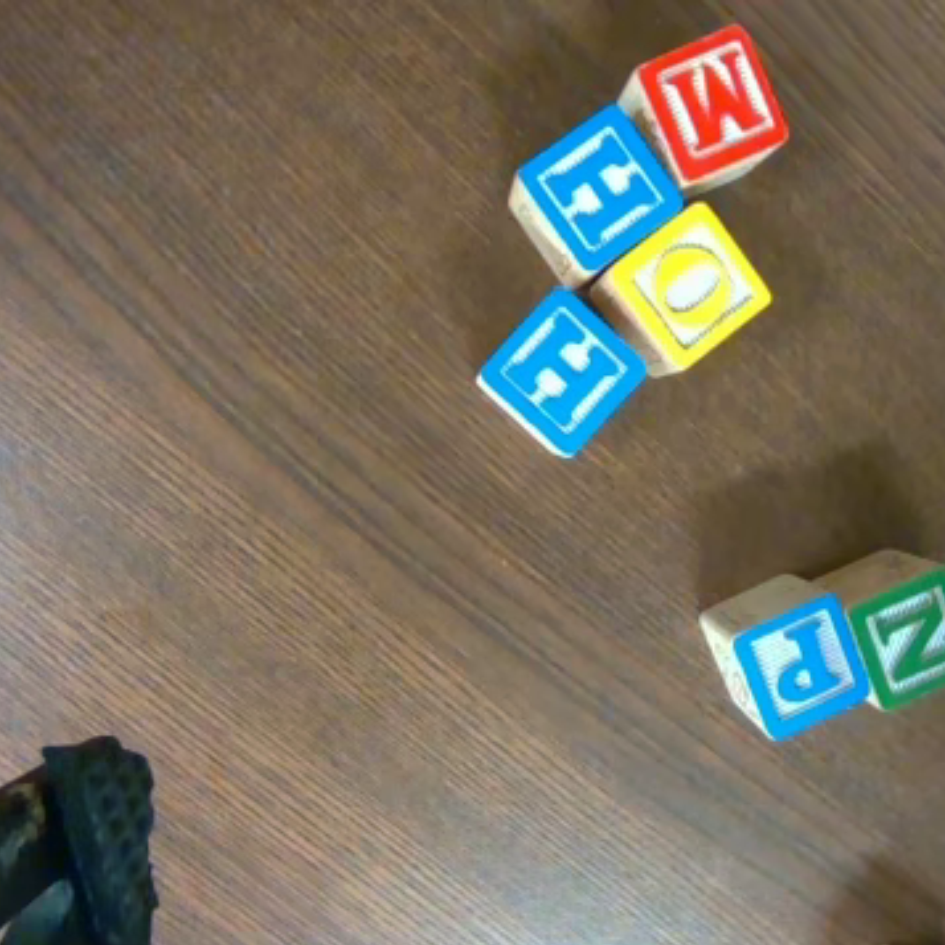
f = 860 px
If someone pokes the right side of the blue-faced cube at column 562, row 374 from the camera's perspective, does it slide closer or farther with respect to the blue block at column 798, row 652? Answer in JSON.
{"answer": "farther"}
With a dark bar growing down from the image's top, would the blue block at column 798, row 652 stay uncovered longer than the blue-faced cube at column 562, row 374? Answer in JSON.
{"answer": "yes"}
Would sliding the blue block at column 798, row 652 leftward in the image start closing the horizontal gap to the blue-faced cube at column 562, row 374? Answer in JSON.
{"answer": "yes"}
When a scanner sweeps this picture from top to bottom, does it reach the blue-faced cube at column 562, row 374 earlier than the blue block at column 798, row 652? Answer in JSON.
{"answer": "yes"}
